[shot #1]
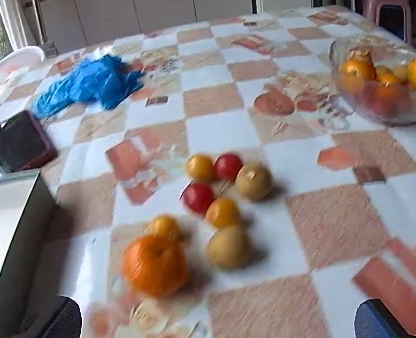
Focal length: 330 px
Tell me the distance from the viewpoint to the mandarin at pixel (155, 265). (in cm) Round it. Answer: 17 centimeters
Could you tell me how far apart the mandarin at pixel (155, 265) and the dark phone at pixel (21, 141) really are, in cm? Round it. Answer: 28 centimeters
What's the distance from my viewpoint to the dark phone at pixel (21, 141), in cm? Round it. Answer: 35 centimeters
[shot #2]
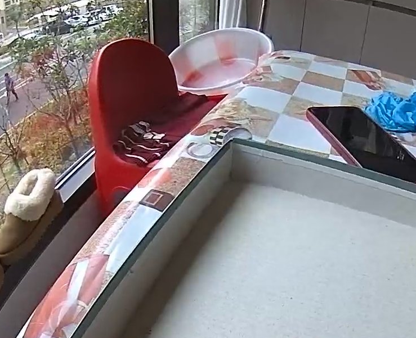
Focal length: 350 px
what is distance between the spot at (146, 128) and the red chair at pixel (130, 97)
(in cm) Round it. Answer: 10 centimeters
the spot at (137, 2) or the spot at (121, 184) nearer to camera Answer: The spot at (121, 184)
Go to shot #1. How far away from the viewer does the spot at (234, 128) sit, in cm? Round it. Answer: 31 centimeters
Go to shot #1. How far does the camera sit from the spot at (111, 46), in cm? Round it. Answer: 59 centimeters
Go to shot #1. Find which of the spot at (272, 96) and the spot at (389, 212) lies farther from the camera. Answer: The spot at (272, 96)
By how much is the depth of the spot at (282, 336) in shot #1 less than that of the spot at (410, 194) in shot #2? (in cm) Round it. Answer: 7 centimeters
